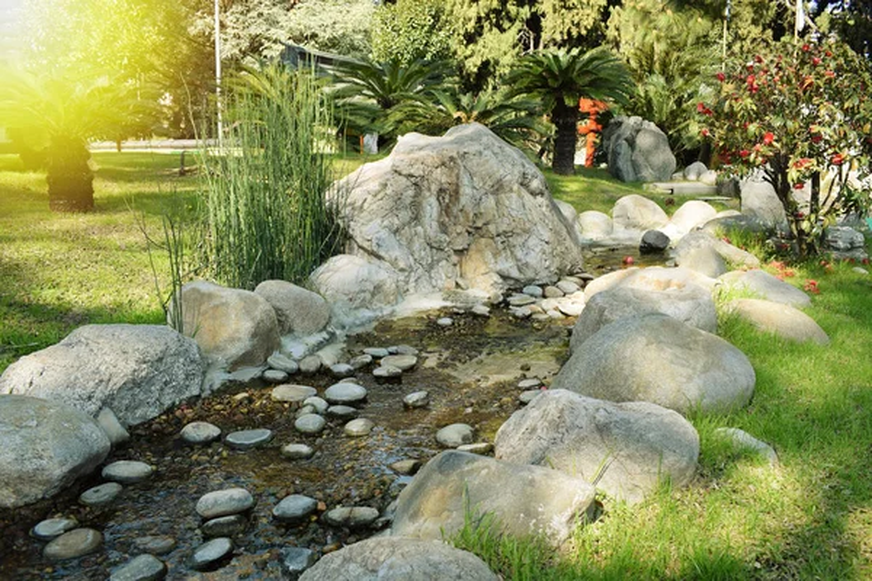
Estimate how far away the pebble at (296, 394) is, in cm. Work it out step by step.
Endpoints: (270, 392), (316, 394)
Actual span ≈ 24.6 cm
Apparent span = sqrt((316 - 270)^2 + (394 - 392)^2) = 46 px
Focal length ≈ 760 px
Depth = focal length * actual span / apparent span = 760 * 24.6 / 46 = 406.4 cm
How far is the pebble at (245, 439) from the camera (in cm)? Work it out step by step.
Endpoints: (224, 443), (272, 434)
Actual span ≈ 22.4 cm
Apparent span = sqrt((272 - 224)^2 + (443 - 434)^2) = 49 px
Depth = focal length * actual span / apparent span = 760 * 22.4 / 49 = 347.4 cm
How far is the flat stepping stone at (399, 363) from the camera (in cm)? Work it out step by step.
Endpoints: (380, 362), (417, 362)
Actual span ≈ 22.2 cm
Apparent span = 417 - 380 = 37 px
Depth = focal length * actual span / apparent span = 760 * 22.2 / 37 = 456.0 cm
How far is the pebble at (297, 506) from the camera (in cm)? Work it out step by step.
Endpoints: (272, 509), (316, 509)
Actual span ≈ 16.4 cm
Apparent span = 316 - 272 = 44 px
Depth = focal length * actual span / apparent span = 760 * 16.4 / 44 = 283.3 cm
